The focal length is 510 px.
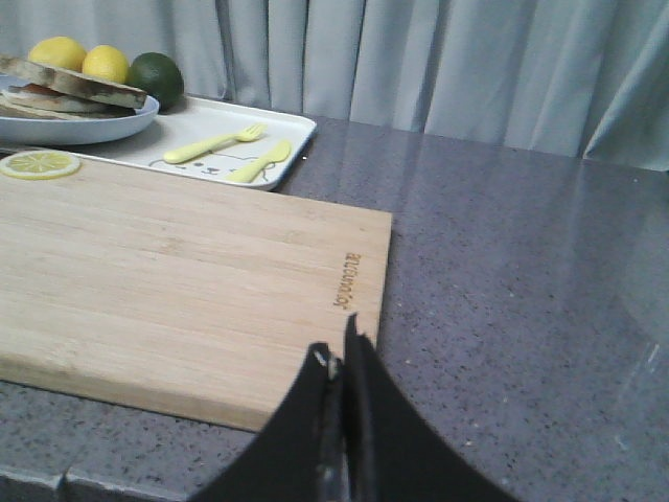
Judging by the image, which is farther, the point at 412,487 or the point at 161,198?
the point at 161,198

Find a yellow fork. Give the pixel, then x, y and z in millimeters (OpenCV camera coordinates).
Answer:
[211,142], at (-128, -103, 553)

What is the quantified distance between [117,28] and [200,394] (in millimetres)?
696

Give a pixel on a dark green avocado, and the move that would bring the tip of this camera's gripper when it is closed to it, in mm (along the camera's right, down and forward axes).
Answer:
(155, 78), offset (-218, -227, 516)

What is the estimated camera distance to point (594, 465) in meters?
0.243

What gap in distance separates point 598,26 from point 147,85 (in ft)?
1.865

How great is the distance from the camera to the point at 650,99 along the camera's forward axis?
0.691 m

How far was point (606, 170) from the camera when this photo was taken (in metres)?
0.699

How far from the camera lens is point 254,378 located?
24.3cm

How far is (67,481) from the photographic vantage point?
0.205m

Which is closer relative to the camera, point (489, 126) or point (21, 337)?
point (21, 337)

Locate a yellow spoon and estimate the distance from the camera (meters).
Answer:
[259,161], 0.537 meters

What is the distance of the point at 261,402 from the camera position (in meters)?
0.231

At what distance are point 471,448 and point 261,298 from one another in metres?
0.137

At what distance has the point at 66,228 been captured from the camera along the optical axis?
13.58 inches

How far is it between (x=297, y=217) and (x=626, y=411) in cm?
25.0

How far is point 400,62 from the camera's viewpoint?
737 mm

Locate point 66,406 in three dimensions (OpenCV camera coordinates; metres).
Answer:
(-0.120, 0.076, 0.236)

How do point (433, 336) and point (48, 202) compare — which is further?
point (48, 202)

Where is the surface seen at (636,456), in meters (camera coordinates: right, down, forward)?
(0.148, 0.106, 0.252)
